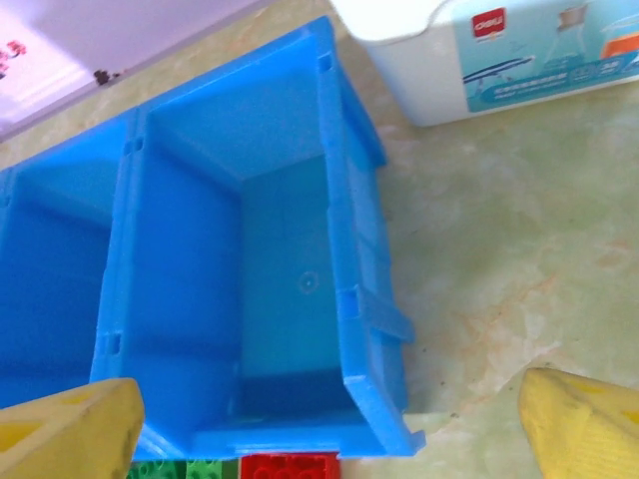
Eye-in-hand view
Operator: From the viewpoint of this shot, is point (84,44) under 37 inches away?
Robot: yes
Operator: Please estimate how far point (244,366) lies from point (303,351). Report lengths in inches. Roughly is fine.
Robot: roughly 2 inches
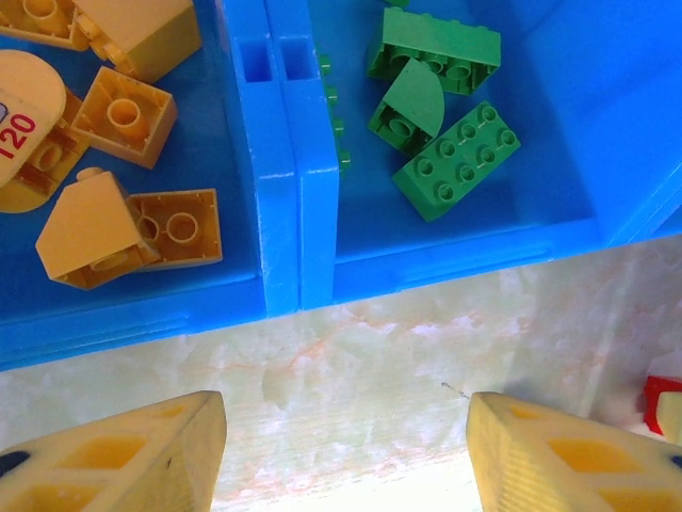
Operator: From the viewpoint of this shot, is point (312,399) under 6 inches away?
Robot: no
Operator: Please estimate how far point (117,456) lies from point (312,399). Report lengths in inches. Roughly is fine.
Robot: roughly 6 inches
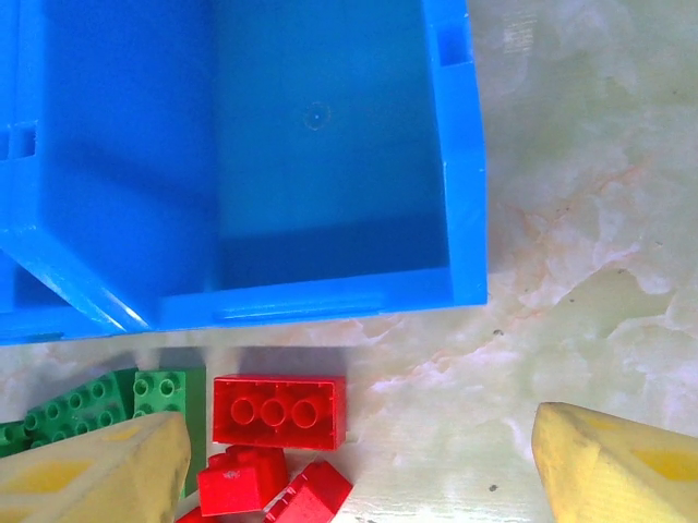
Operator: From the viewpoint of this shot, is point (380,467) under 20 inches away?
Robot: yes
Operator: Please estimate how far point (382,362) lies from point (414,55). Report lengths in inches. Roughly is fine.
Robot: roughly 6 inches
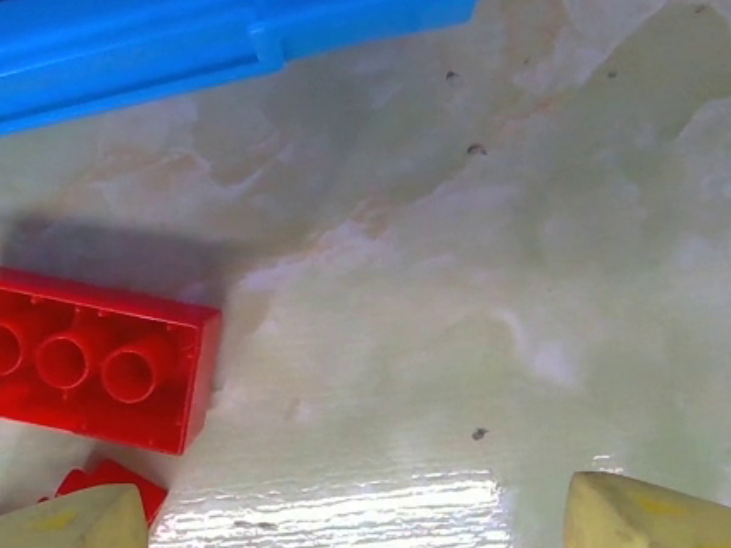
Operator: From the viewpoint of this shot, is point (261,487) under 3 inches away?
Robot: no
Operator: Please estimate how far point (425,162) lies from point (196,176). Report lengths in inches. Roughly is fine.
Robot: roughly 2 inches
